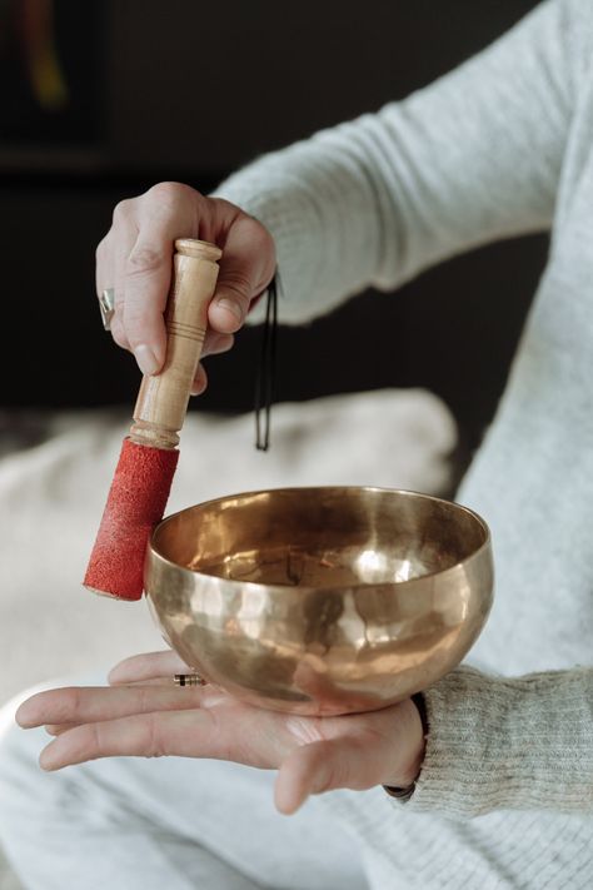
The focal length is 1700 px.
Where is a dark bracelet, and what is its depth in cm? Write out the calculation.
Position in the image: (424, 727)
Edge pixels: (399, 799), (422, 694)
Span in pixels = sqrt((422 - 399)**2 + (799 - 694)**2) = 107 px
Physical span ~ 5.1 cm
Distance = focal length * physical span / span in pixels = 1700 * 5.1 / 107 = 81.0 cm
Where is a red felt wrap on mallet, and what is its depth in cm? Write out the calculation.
Position in the image: (130, 520)
Edge pixels: (108, 595), (152, 448)
Span in pixels = sqrt((152 - 108)**2 + (595 - 448)**2) = 153 px
Physical span ~ 7.3 cm
Distance = focal length * physical span / span in pixels = 1700 * 7.3 / 153 = 81.1 cm
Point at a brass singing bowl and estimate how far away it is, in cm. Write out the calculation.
Position in the image: (320, 595)
Edge pixels: (148, 595), (491, 592)
Span in pixels = sqrt((491 - 148)**2 + (595 - 592)**2) = 343 px
Physical span ~ 14.9 cm
Distance = focal length * physical span / span in pixels = 1700 * 14.9 / 343 = 73.8 cm
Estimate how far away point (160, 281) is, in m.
0.804
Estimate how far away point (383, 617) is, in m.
0.716
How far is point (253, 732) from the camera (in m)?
0.755
